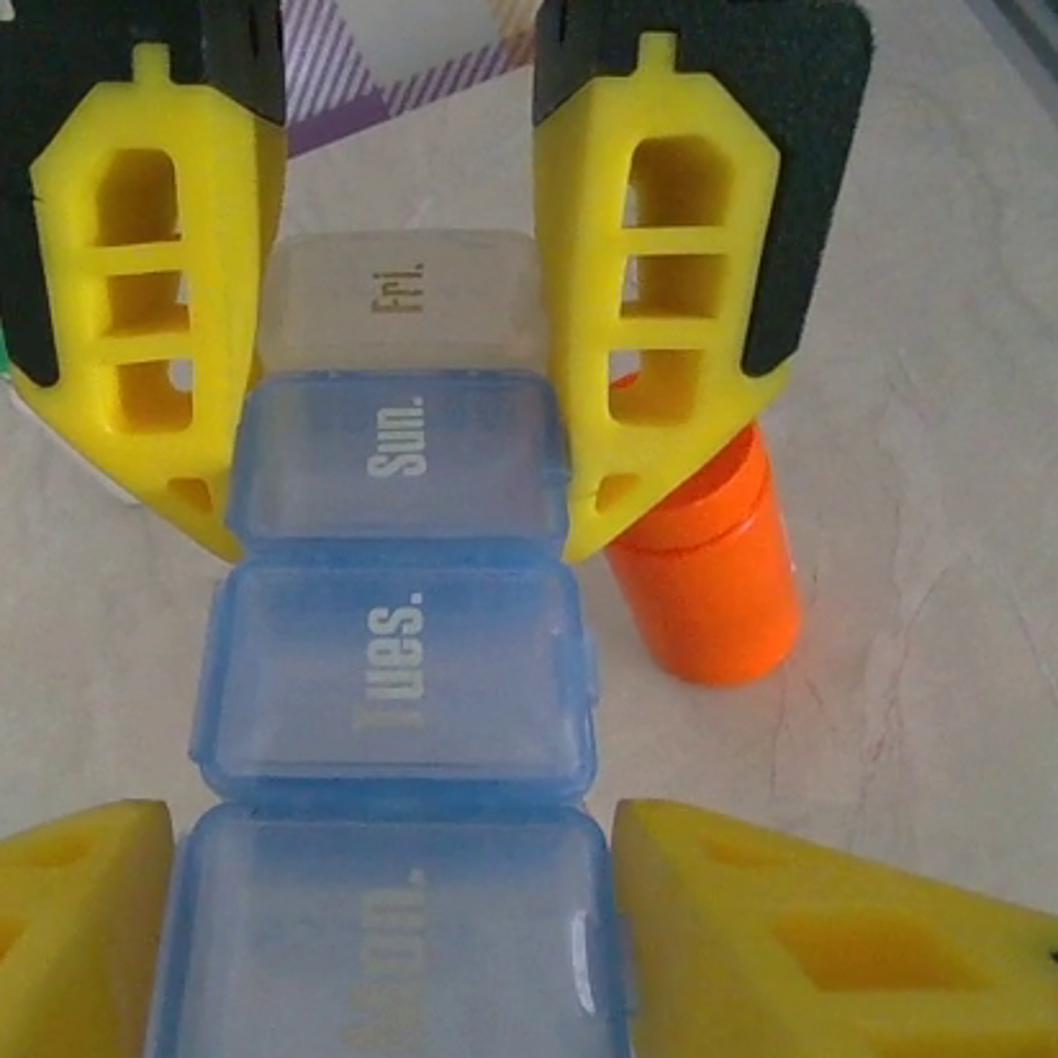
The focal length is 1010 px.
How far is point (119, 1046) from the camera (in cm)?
7.8
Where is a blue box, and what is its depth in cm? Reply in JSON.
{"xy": [340, 953], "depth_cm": 8.5}
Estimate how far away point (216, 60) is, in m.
0.101
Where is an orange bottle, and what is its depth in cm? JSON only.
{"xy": [704, 573], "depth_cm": 28.3}
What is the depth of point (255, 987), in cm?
8.4
